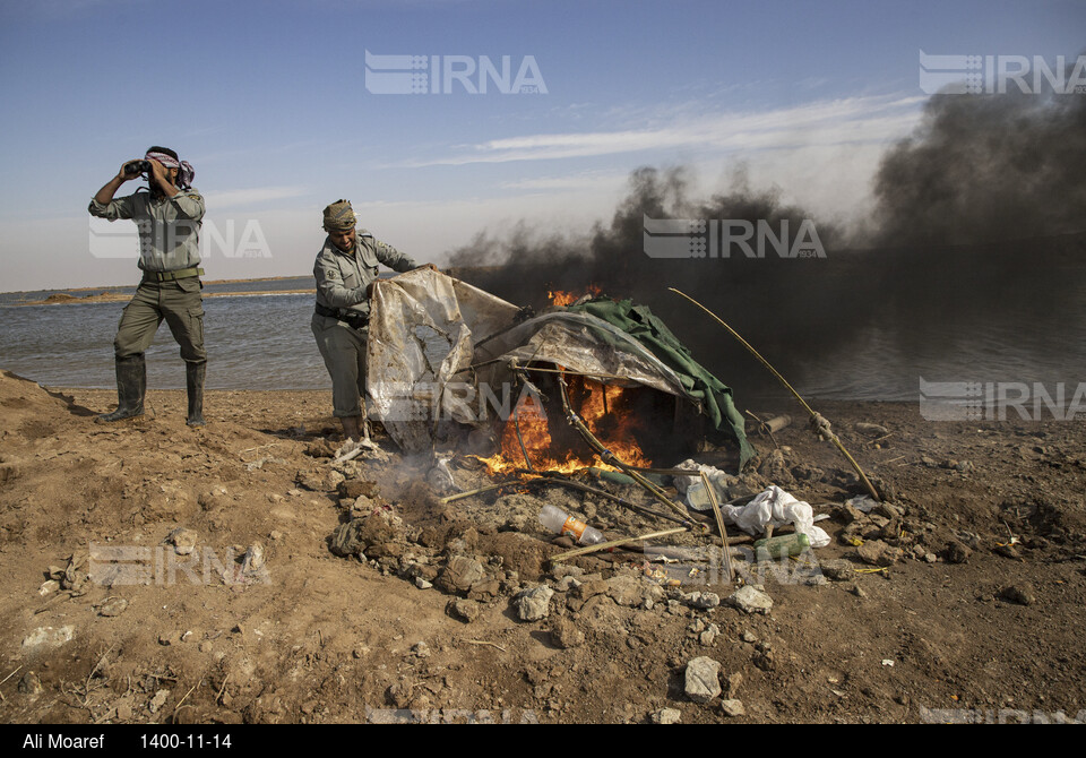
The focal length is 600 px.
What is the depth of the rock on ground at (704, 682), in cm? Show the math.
Endpoints: (702, 656), (702, 702)
Real span ≈ 20.2 cm
Span in the image = 702 − 656 = 46 px
Depth = focal length × real span / span in the image = 600 × 20.2 / 46 = 263.5 cm
